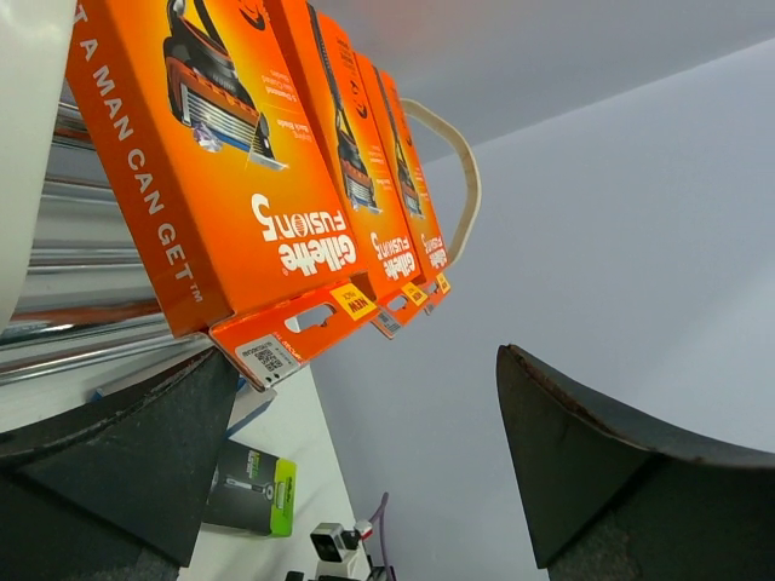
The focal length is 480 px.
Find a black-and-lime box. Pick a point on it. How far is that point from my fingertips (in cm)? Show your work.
Where the fingertips would meet: at (369, 350), depth ≈ 14.9 cm
Black-and-lime box: at (254, 483), depth ≈ 60.2 cm
Ahead = object depth - fingertip depth = 60.2 - 14.9 = 45.3 cm
Right of the fingertips ≈ -16.0 cm
Down from the fingertips ≈ 22.2 cm
Total distance = √(ahead² + right² + down²) = √(45.3² + (-16.0)² + 22.2²) = 52.9 cm
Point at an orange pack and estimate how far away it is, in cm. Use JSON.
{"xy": [184, 90], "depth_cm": 14.6}
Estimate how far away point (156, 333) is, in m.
0.582
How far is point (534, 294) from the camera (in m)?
0.809
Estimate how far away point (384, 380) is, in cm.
91.4
